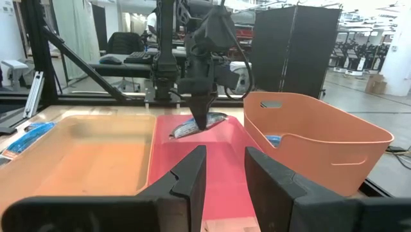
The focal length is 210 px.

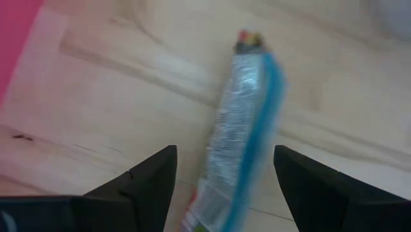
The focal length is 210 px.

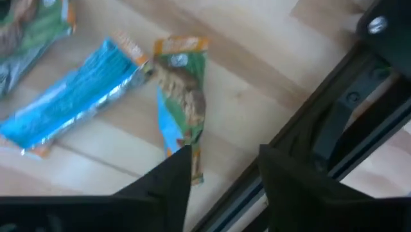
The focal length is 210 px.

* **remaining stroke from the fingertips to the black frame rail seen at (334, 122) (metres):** 0.02
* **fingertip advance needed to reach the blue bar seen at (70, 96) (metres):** 0.04
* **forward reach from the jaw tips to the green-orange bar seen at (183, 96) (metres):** 0.04
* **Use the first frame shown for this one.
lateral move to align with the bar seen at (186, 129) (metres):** left 0.05
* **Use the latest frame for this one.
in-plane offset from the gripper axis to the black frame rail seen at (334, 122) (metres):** right 0.07, up 0.01
